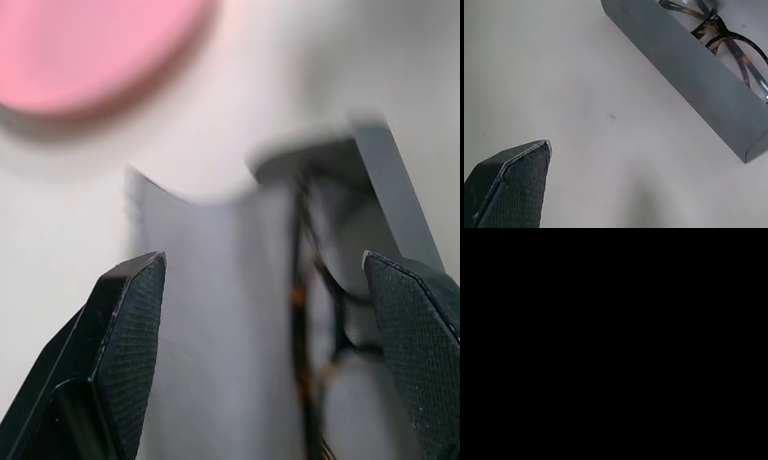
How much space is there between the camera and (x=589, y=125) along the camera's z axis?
200 mm

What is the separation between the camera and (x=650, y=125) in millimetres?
202

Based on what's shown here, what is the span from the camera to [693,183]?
0.177m

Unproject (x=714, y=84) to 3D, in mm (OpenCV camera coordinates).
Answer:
(52, -16, 187)

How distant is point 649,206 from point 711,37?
126 mm

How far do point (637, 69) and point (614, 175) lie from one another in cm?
8.2

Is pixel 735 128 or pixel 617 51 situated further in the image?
pixel 617 51

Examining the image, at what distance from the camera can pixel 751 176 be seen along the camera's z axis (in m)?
0.179

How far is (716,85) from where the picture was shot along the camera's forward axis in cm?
18.6

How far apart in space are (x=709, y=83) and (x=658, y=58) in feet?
0.136

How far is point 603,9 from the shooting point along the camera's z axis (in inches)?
10.67

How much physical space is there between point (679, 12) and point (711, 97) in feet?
0.263

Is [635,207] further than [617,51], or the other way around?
[617,51]

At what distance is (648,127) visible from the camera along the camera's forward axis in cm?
20.1

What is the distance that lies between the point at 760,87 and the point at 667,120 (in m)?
0.065

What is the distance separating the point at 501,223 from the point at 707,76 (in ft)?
0.482

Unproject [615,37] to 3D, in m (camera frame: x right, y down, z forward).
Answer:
(0.000, -0.053, 0.253)

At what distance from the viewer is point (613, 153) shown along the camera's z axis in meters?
0.188

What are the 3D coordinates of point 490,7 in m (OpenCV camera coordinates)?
(-0.088, -0.075, 0.263)

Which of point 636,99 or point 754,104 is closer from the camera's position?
point 754,104

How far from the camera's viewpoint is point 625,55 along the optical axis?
241 millimetres
